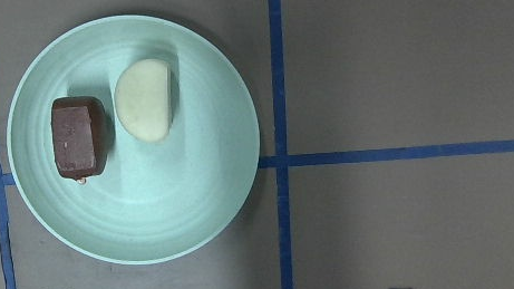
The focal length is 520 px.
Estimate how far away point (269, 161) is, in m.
0.433
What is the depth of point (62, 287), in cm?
45.4
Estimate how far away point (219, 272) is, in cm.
44.9
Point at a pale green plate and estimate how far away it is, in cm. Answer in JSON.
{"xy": [163, 199], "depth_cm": 43.6}
